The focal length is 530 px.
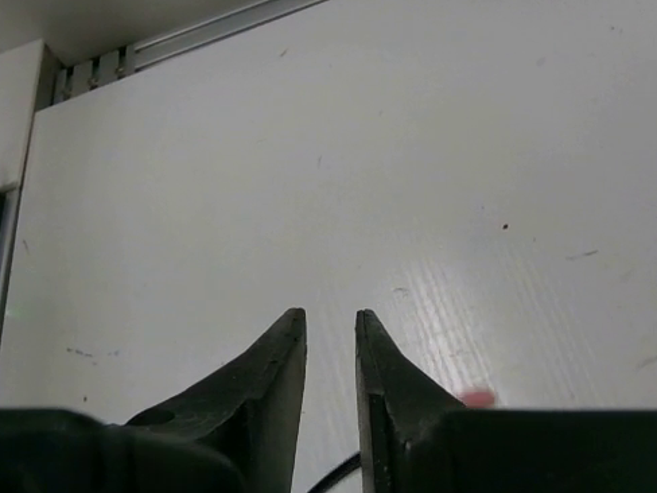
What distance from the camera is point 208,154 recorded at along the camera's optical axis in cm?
40.6

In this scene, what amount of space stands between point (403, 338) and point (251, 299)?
0.099 meters

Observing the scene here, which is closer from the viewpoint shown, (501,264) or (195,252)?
(501,264)

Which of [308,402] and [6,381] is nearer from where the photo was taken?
[308,402]

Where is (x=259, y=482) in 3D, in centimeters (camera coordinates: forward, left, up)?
(7.3, 1.0, -3.3)

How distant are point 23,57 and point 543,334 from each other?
54.6 centimetres

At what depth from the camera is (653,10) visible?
35.7cm

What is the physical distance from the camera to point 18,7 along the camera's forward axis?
20.27 inches

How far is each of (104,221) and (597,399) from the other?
345 mm

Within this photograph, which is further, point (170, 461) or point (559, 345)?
point (559, 345)

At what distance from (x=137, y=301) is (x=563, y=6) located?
369 mm

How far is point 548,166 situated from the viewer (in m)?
0.318

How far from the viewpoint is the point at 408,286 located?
304 millimetres

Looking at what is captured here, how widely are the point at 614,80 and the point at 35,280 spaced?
1.389ft

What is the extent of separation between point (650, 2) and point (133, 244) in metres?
0.403

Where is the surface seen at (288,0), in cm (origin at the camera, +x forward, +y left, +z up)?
(49.5, 3.7, 22.9)

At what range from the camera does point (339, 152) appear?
370 mm

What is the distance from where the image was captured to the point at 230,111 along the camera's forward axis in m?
0.424

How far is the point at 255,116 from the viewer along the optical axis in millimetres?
412

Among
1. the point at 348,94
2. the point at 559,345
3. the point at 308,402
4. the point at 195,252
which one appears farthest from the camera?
the point at 348,94

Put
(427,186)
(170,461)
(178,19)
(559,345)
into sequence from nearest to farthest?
(170,461), (559,345), (427,186), (178,19)

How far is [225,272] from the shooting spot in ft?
1.130

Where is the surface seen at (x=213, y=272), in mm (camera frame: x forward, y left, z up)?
(347, 75, -17)
